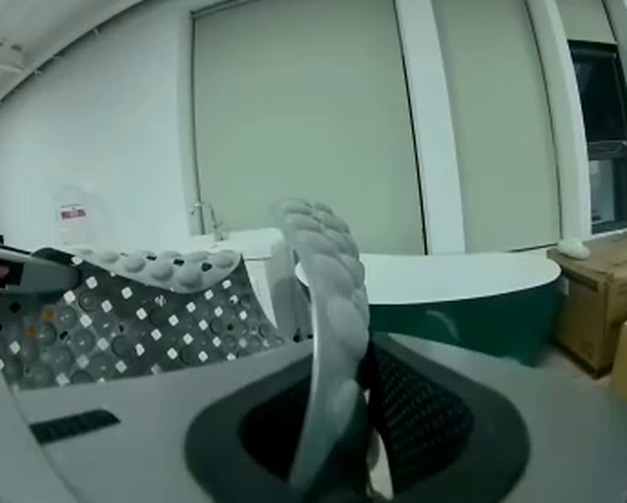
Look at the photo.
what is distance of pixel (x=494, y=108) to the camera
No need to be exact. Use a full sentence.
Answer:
In camera coordinates, pixel (x=494, y=108) has a depth of 142 centimeters.
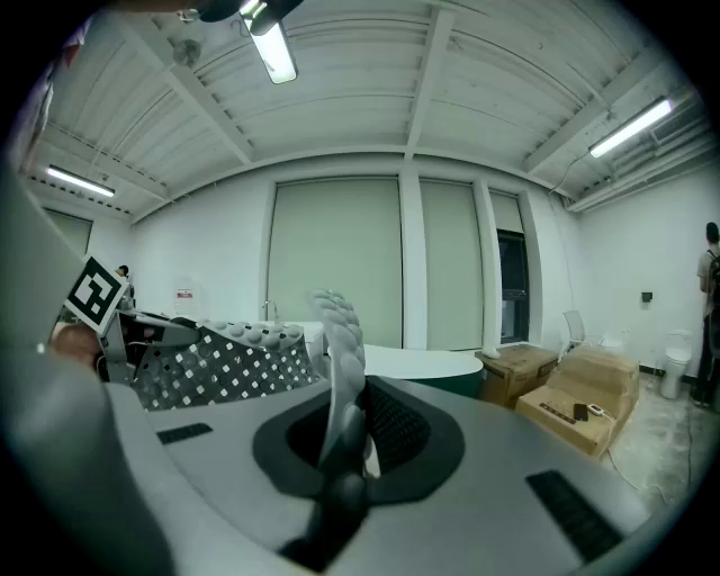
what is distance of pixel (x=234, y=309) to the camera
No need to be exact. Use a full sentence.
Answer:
In camera coordinates, pixel (x=234, y=309) has a depth of 172 centimeters.
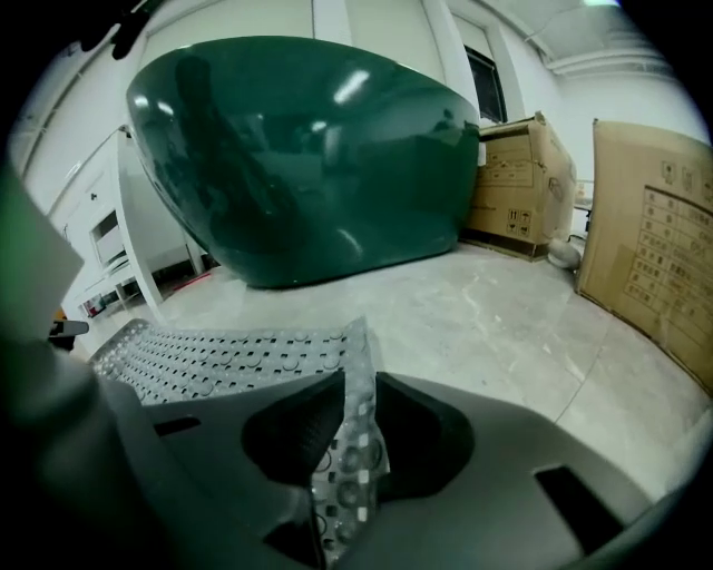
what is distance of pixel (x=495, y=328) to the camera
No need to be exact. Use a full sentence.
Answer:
In camera coordinates, pixel (x=495, y=328) has a depth of 23 centimeters.
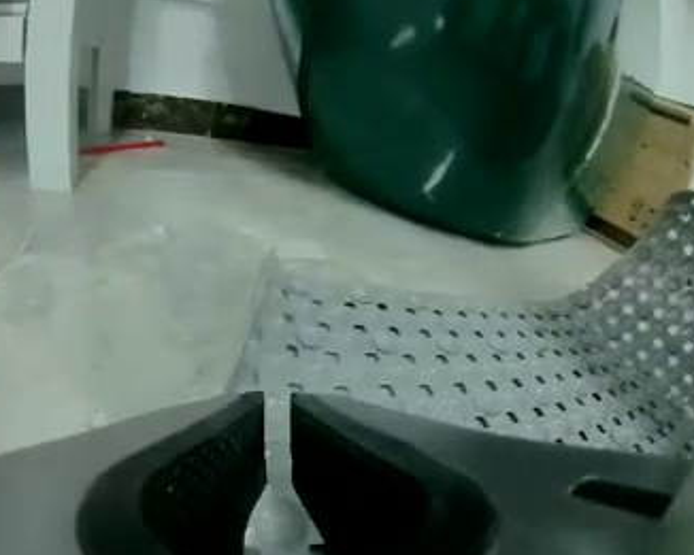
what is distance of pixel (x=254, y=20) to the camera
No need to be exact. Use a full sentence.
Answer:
In camera coordinates, pixel (x=254, y=20) has a depth of 58 centimeters.
